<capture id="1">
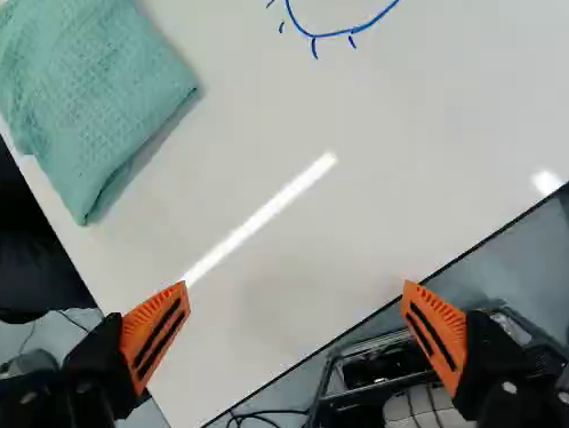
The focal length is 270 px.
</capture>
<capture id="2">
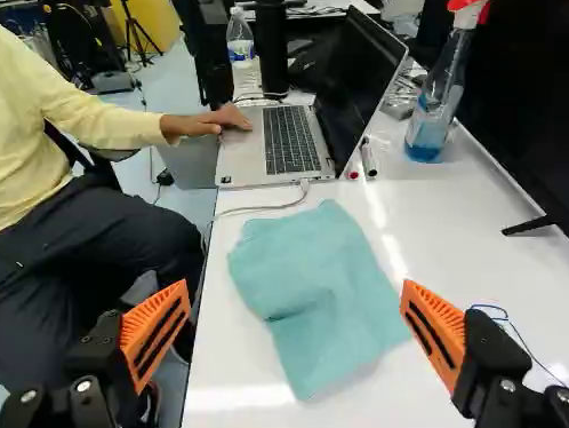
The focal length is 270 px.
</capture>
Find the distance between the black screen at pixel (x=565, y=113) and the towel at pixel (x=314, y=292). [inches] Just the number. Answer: 15.5
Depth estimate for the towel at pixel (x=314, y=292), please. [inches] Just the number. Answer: 12.2
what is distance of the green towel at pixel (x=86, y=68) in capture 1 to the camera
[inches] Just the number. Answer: 9.3
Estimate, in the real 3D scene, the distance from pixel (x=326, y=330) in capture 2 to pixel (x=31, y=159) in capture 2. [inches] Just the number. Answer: 29.8
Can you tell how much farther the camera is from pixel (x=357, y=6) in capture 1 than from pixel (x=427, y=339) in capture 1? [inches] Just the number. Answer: 1.9
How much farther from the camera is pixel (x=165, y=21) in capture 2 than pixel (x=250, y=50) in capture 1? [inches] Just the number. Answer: 145.9
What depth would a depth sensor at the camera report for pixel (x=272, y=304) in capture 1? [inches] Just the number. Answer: 8.2
